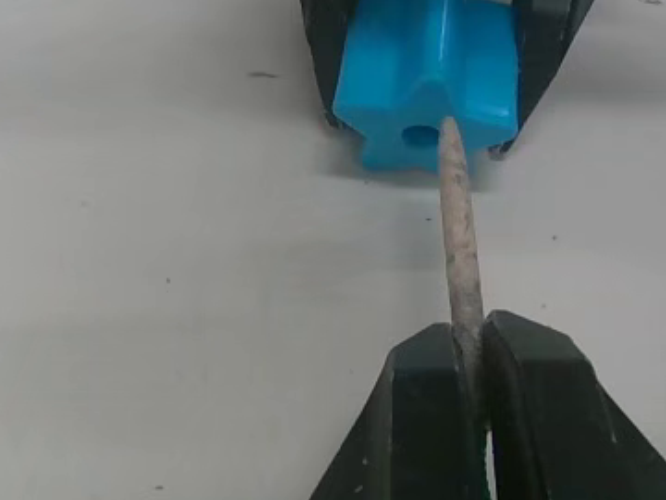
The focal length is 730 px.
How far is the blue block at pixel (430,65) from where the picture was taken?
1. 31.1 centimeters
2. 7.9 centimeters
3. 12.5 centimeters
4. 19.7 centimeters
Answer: 3. 12.5 centimeters
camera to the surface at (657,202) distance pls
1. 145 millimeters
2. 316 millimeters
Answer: 1. 145 millimeters
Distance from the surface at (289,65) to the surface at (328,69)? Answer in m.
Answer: 0.019 meters
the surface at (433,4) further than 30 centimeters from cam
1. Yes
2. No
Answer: 2. No
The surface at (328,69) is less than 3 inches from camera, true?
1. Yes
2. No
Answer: 2. No
